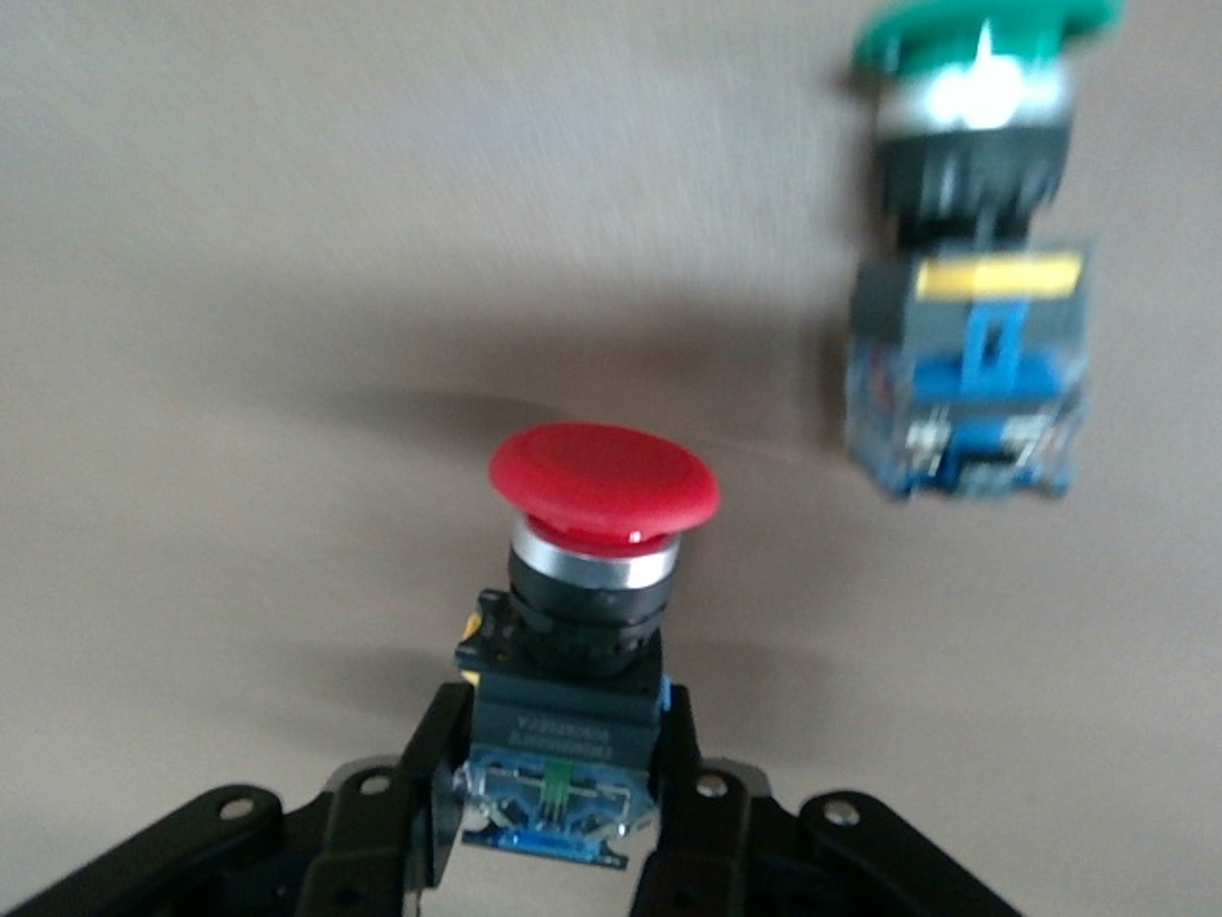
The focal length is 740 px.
Exchanging the red cap located at (600, 488) with the green-capped button located at (923, 37), does the green-capped button located at (923, 37) travel toward the image's left or right side? Answer: Left.
If a reach ended at the green-capped button located at (923, 37) instead of the red cap located at (600, 488), which way must the arm go to fix it, right or left? Answer: Left.
